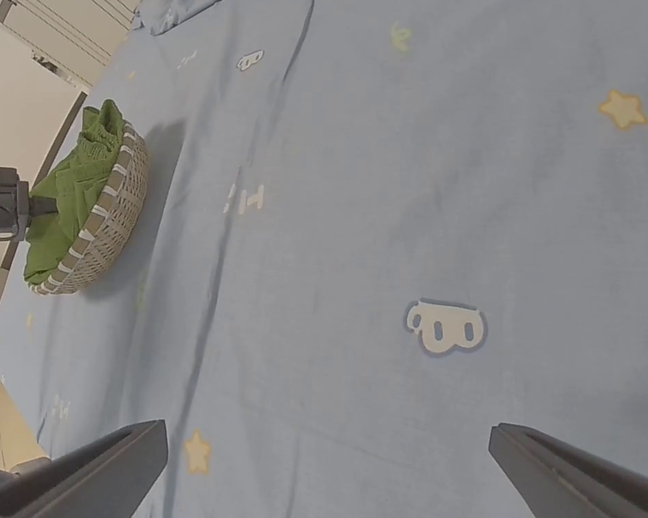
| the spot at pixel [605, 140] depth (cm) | 19.7 |
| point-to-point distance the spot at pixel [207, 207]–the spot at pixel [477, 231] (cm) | 27.8 |
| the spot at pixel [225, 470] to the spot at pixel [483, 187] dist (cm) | 29.1 |
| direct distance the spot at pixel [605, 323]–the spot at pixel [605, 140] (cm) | 12.5 |
